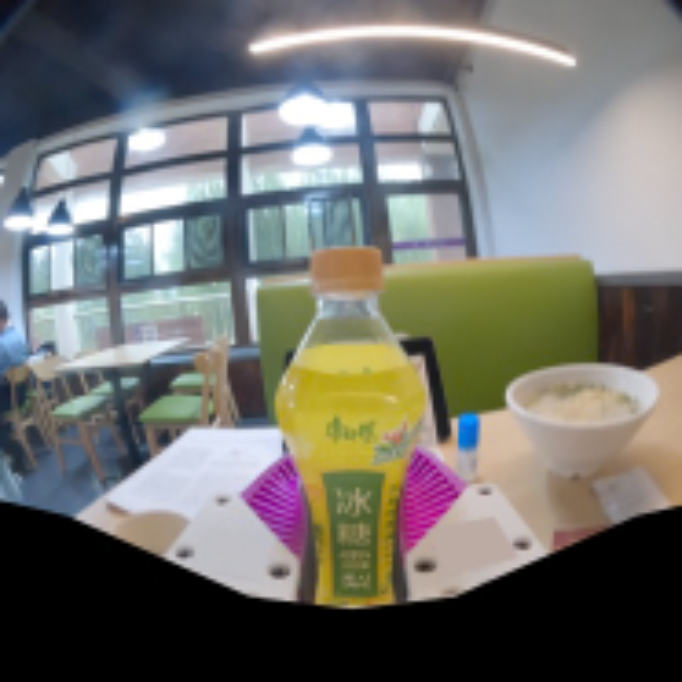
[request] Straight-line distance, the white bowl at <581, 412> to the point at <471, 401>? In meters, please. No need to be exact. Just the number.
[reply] 0.8
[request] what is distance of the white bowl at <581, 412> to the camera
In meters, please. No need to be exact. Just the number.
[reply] 0.3
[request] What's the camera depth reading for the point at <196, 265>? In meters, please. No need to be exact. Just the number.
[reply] 2.8
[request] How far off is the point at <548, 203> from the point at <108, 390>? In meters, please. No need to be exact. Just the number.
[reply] 3.3
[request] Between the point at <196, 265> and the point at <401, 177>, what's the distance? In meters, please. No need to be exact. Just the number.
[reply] 2.1
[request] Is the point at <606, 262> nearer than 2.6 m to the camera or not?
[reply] Yes
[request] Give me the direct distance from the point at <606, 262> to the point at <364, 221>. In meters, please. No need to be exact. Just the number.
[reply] 2.1
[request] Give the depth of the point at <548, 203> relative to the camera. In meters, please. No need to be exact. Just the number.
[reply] 1.5
